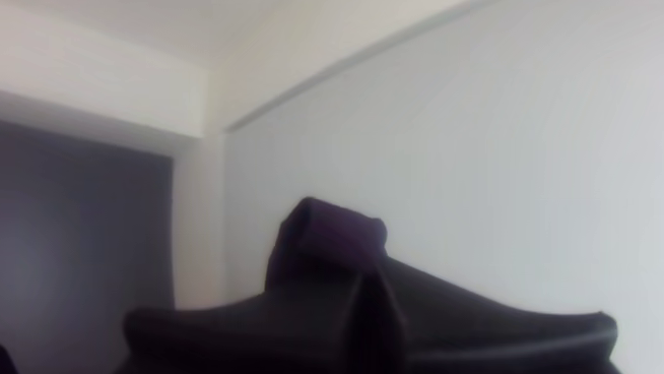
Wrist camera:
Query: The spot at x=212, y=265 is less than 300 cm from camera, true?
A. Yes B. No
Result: A. Yes
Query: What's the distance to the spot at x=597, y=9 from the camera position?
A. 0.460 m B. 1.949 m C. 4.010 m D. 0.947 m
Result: A. 0.460 m
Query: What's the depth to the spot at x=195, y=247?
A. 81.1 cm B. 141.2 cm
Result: B. 141.2 cm
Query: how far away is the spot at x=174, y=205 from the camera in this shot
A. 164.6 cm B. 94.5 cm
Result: A. 164.6 cm
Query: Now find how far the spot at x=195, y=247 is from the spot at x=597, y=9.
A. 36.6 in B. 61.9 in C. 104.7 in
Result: B. 61.9 in
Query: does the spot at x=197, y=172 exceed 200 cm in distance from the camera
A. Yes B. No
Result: B. No
